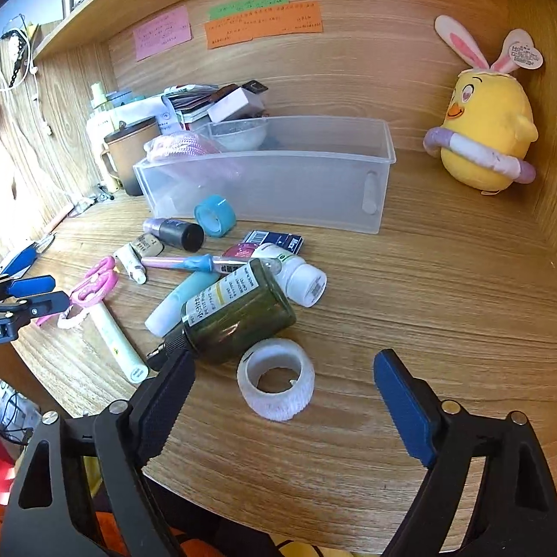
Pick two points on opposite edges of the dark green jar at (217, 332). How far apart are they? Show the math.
True size ≈ 3.8 cm
Endpoints: (195, 295), (233, 357)
Size in pixels = sqrt((233 - 195)^2 + (357 - 295)^2) = 73 px
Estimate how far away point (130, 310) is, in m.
0.19
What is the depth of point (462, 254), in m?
0.19
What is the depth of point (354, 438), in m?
0.11
